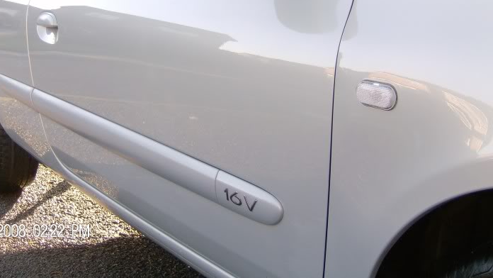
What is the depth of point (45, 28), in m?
1.870
